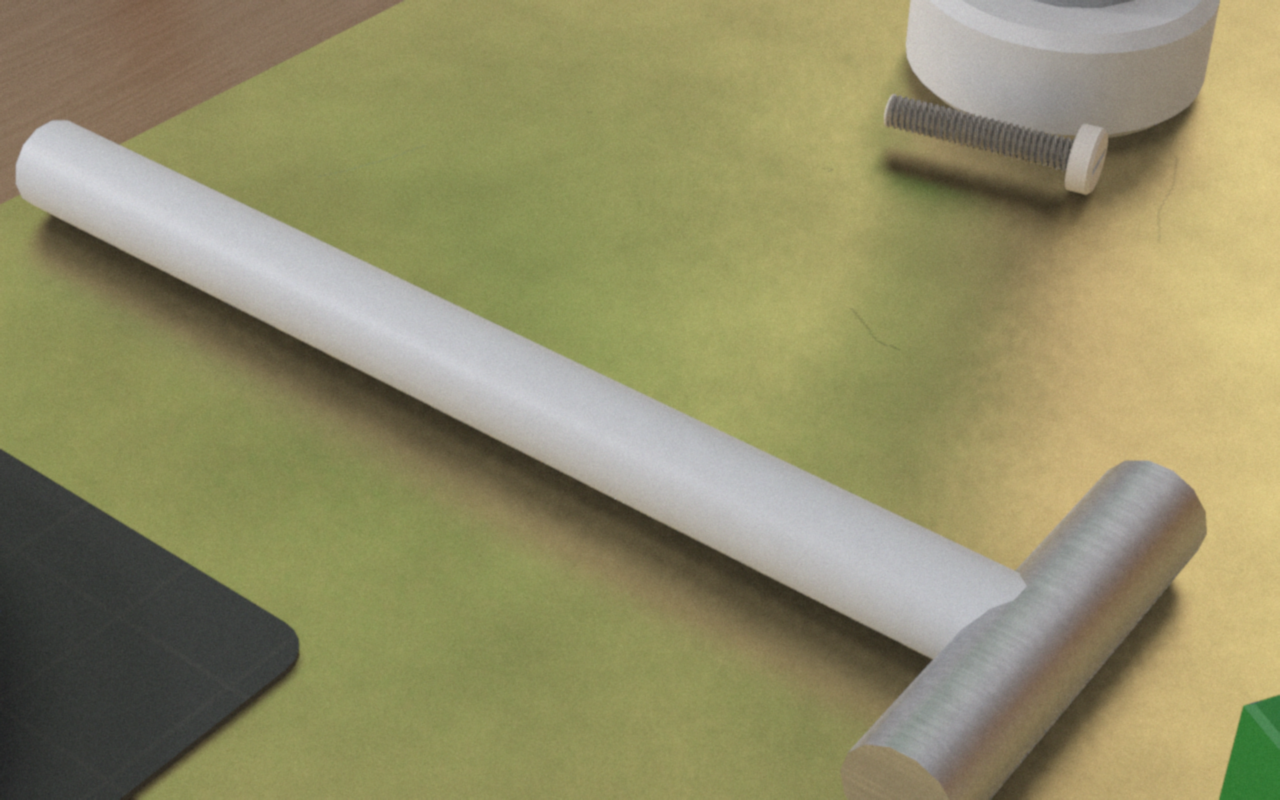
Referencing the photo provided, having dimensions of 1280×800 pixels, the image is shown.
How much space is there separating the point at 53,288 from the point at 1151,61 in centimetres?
31.1

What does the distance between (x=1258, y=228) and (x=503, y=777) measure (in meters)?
0.29

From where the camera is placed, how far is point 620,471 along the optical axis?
52.6 cm

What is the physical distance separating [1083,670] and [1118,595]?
0.02 metres

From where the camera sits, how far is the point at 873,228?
636mm

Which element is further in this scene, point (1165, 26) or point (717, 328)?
point (1165, 26)

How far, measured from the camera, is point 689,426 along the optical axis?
20.70 inches

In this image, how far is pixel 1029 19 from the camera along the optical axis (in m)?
0.66

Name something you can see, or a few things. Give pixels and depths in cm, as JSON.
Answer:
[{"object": "bolt", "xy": [1006, 139], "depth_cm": 65.1}]

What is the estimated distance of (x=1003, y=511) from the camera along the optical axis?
0.54 m

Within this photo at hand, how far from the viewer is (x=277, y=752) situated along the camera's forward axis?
0.48 m

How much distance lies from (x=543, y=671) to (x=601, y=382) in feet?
0.24

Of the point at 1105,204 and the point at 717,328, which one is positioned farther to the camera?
the point at 1105,204

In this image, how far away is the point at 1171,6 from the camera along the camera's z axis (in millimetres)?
666

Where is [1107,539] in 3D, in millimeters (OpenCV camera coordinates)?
(100, 30, 497)

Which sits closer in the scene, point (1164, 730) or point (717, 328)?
point (1164, 730)

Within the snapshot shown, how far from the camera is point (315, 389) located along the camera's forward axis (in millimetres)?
575

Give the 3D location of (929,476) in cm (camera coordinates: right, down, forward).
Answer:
(6.9, 1.8, 55.3)
